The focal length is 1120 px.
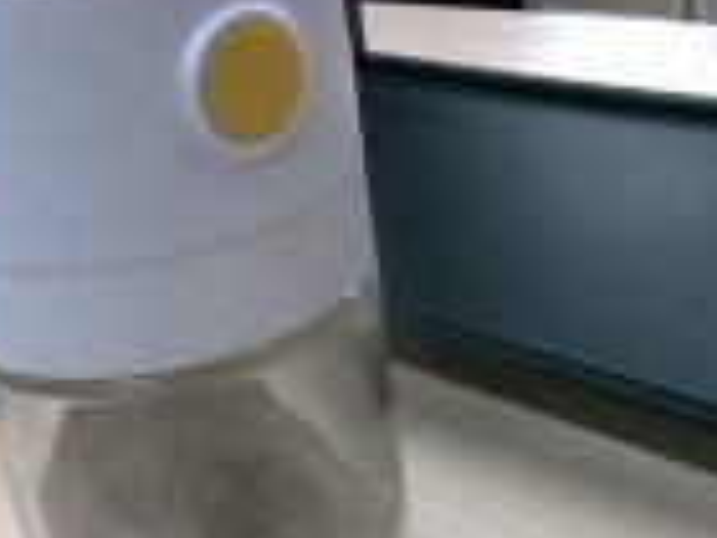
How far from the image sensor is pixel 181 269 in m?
0.151

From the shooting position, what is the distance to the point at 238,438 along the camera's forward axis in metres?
0.165

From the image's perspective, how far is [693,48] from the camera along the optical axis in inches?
22.87

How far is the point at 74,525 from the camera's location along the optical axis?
17.2cm

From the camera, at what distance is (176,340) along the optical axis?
0.156 metres

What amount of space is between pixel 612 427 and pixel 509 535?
49mm

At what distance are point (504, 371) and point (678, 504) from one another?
2.84 inches

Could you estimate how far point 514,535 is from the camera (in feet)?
0.819

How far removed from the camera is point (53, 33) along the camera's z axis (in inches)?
5.35

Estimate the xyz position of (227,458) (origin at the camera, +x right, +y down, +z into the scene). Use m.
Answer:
(-0.019, 0.028, 0.166)

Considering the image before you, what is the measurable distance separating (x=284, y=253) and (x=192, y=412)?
0.027 m

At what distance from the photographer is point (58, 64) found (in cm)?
13.7

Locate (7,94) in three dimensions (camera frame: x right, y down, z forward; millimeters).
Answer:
(-44, -22, 139)

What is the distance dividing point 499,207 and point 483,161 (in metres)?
0.048

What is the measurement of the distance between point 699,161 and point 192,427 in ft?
0.972

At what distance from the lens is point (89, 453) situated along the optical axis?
0.538ft

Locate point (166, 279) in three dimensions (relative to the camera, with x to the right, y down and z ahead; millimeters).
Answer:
(-26, 1, 151)
